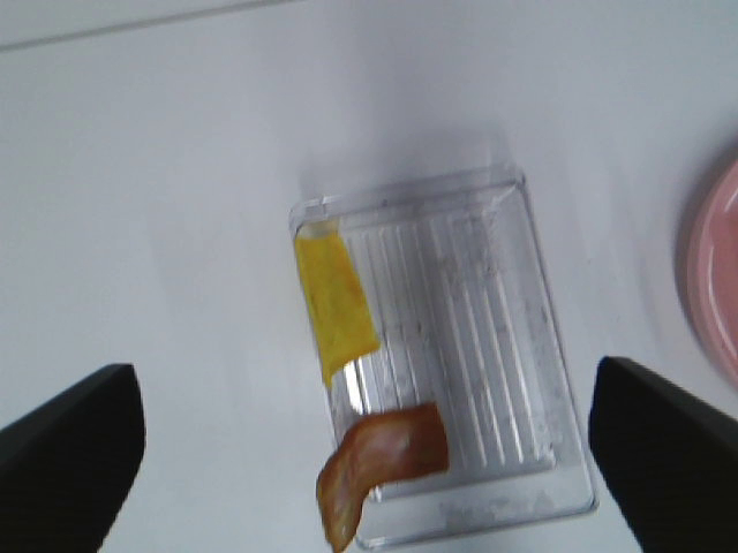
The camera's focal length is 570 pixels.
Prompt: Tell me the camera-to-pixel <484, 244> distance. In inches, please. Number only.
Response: 14.0

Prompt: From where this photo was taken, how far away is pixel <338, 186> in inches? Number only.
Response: 14.2

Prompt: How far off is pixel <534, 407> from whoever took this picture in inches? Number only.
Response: 13.8

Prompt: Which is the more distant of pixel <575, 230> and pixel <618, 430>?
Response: pixel <575, 230>

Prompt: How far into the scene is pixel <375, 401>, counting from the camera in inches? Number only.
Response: 13.9

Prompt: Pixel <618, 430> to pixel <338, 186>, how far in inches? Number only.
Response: 10.6

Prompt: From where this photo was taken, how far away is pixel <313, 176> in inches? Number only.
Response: 14.2

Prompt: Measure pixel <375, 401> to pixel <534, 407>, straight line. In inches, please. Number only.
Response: 3.8

